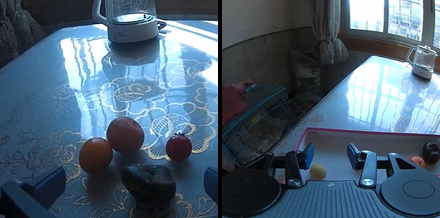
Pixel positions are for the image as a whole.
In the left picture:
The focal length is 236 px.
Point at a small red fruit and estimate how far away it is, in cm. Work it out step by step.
Location: (178, 147)
Edges: (169, 137), (188, 157)
Span in the image = √((188 − 169)² + (157 − 137)²) = 28 px
True span ≈ 2.8 cm
Depth = focal length × true span ÷ span in the image = 236 × 2.8 ÷ 28 = 23.6 cm
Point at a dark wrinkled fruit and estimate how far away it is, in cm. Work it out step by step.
Location: (149, 182)
Edges: (123, 183), (175, 183)
Span in the image = 175 − 123 = 52 px
True span ≈ 4.5 cm
Depth = focal length × true span ÷ span in the image = 236 × 4.5 ÷ 52 = 20.4 cm
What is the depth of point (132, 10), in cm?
55.4
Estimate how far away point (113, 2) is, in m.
0.55
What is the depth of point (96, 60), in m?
0.51
